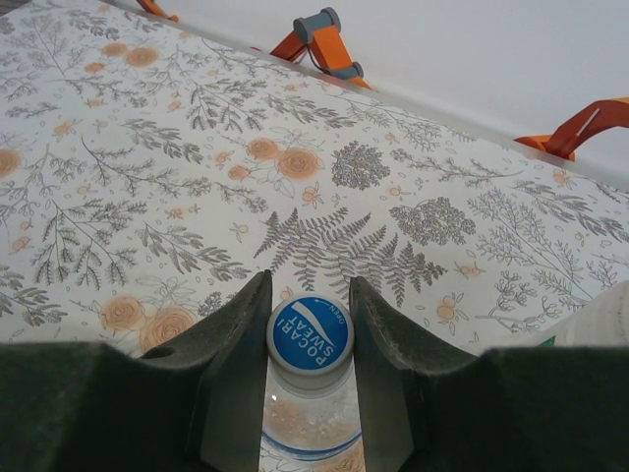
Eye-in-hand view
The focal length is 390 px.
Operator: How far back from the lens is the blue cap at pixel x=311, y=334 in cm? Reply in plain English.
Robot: Estimated at 12 cm.
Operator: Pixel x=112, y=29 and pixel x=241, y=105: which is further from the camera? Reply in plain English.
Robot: Probably pixel x=112, y=29.
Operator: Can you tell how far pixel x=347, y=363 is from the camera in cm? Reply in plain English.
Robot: Close to 12 cm.
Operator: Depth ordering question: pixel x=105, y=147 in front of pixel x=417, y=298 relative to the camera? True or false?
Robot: false
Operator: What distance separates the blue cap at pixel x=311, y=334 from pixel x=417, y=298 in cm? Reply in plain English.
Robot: approx 20 cm
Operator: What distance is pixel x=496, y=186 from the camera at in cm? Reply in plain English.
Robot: Close to 37 cm.
